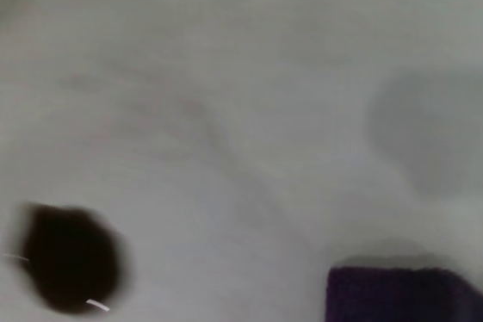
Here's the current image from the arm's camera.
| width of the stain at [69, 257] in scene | 0.048 meters |
